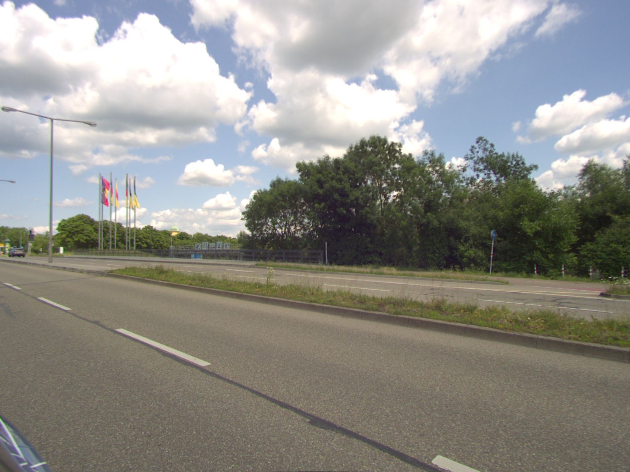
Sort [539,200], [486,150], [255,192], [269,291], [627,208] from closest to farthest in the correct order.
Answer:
[269,291] → [539,200] → [627,208] → [255,192] → [486,150]

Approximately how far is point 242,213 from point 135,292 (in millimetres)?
24797

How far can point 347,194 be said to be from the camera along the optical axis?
2809 cm

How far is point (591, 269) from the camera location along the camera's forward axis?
25045 mm

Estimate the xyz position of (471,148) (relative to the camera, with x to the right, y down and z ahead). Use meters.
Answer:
(16.63, -9.01, 41.56)

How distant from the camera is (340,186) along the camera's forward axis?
90.8 feet

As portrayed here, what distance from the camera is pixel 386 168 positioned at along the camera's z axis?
27886mm

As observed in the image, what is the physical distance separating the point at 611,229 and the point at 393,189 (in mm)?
13402

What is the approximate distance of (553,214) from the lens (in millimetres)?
24108

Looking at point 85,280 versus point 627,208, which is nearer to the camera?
point 85,280

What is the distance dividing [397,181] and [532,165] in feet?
59.1

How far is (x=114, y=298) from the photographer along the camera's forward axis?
10.5 meters

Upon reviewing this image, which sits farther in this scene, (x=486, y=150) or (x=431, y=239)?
(x=486, y=150)

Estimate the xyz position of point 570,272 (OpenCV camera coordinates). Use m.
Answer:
(17.47, 2.45, 26.66)

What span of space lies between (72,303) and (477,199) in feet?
108

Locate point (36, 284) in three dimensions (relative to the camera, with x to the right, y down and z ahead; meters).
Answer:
(-10.09, 1.73, 14.36)

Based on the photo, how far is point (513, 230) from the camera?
85.9 feet

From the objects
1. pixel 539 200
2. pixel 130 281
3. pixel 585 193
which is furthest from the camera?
pixel 585 193

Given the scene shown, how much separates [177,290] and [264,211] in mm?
20934

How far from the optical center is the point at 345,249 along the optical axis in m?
30.6

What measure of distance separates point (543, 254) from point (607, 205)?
21.3 feet

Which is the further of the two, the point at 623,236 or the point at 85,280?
the point at 623,236

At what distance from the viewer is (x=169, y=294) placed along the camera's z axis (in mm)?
11096
